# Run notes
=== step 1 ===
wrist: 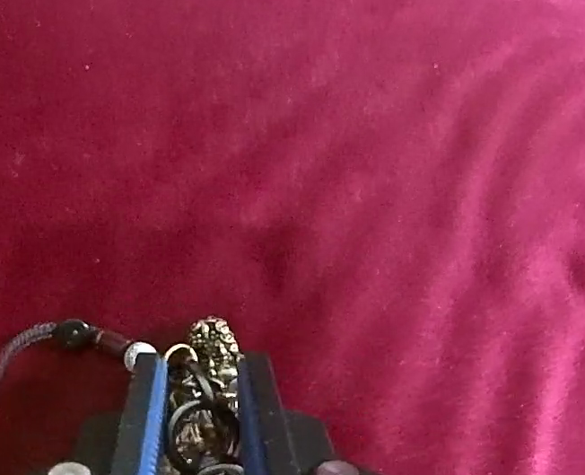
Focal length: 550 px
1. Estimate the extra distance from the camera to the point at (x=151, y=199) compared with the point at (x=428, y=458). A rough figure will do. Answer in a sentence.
With the point at (x=428, y=458) set to zero depth, the point at (x=151, y=199) sits at 0.02 m.
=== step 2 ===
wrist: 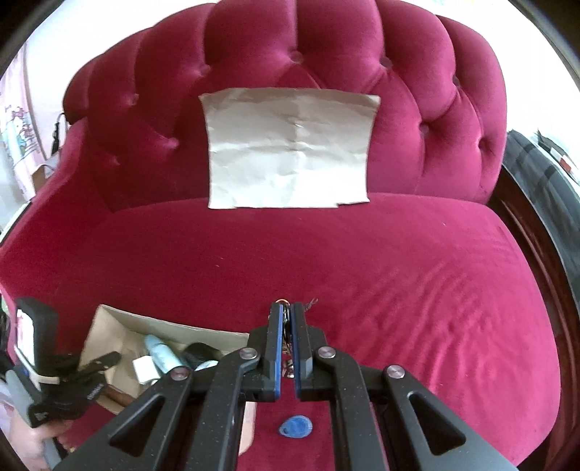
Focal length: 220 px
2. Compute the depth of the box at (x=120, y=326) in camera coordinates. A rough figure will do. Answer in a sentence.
Relative to the camera, the box at (x=120, y=326) sits at a depth of 0.24 m.
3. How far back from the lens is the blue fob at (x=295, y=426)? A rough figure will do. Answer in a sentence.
In camera coordinates, the blue fob at (x=295, y=426) has a depth of 0.18 m.
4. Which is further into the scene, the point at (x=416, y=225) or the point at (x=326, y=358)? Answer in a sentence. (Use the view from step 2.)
Of the two, the point at (x=416, y=225) and the point at (x=326, y=358), the farther is the point at (x=416, y=225).
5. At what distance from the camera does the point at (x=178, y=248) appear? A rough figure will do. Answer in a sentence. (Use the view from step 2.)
The camera is separated from the point at (x=178, y=248) by 0.36 m.
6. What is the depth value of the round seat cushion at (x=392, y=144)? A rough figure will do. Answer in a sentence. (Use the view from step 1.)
Measured from the camera, the round seat cushion at (x=392, y=144) is 0.19 m away.
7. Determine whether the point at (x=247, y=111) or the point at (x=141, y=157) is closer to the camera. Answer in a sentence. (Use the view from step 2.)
Checking the point at (x=247, y=111) against the point at (x=141, y=157), the one with less depth is the point at (x=247, y=111).
